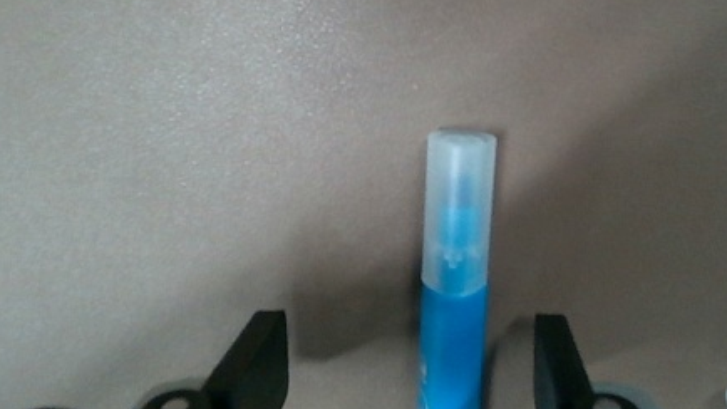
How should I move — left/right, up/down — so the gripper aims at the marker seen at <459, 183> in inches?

The offset is 0 inches to the right and 2 inches up.

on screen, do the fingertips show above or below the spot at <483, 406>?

The fingertips appear above the spot at <483, 406> in the image.

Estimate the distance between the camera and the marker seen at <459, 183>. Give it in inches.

It's roughly 6 inches from the lens.

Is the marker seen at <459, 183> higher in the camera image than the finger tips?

Yes.

